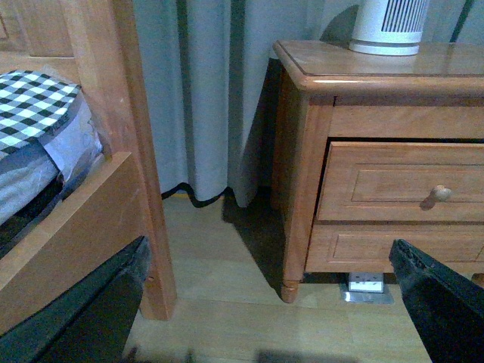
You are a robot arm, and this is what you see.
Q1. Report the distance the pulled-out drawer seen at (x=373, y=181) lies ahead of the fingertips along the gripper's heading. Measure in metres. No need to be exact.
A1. Looks like 0.33 m.

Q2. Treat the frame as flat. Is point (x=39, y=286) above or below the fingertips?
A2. Point (x=39, y=286) appears below the fingertips in the frame.

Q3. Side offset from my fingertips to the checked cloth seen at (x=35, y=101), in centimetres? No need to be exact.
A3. Around 23 cm to the left.

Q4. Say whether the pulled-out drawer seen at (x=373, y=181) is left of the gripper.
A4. No.

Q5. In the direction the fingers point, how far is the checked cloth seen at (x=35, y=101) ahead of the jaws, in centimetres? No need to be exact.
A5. Approximately 24 cm.

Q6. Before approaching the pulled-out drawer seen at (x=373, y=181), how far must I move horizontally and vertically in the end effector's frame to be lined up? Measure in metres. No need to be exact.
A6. It's 0.20 m to the right and 0.16 m down in the gripper's frame.

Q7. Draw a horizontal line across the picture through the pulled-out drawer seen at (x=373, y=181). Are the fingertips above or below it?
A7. In the picture, the fingertips are below the pulled-out drawer seen at (x=373, y=181).

